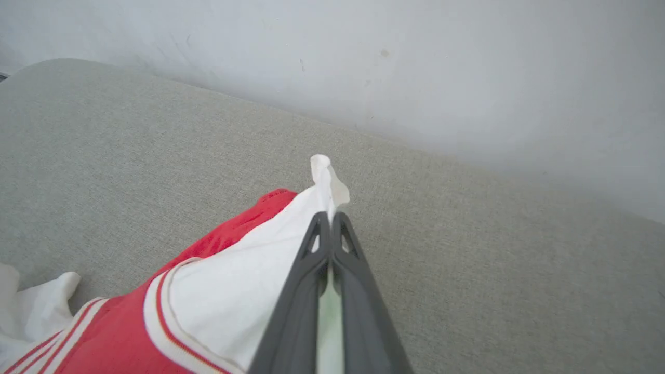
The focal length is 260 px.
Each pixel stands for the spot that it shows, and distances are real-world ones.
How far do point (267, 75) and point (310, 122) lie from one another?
0.139 metres

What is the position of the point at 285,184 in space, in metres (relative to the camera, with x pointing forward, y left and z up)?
(0.264, 0.046, 0.002)

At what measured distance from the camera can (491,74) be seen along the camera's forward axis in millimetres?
267

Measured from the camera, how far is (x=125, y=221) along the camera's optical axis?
0.787 feet

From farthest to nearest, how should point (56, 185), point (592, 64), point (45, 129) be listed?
1. point (45, 129)
2. point (56, 185)
3. point (592, 64)

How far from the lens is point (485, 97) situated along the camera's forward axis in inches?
11.44

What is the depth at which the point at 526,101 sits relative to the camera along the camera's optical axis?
0.275 metres

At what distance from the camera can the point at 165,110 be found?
0.336 meters

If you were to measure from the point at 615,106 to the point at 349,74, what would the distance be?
0.286 m

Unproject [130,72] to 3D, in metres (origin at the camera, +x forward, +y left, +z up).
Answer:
(0.399, 0.319, 0.181)

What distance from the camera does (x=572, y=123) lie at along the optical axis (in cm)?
27.3

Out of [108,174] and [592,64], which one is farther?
[108,174]

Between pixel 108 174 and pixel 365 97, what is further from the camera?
pixel 365 97

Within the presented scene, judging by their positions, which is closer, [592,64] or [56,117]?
[592,64]

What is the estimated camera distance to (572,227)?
23.9cm

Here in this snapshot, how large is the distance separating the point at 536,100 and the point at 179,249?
1.274 ft

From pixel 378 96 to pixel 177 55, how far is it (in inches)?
14.26

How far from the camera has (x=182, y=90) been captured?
0.365m

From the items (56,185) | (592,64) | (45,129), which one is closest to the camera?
(592,64)

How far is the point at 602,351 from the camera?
0.593ft

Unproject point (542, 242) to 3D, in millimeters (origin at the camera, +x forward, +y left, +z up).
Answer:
(229, -193, -52)

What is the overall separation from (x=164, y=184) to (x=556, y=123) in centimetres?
43.4

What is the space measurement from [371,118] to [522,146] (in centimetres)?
20.1
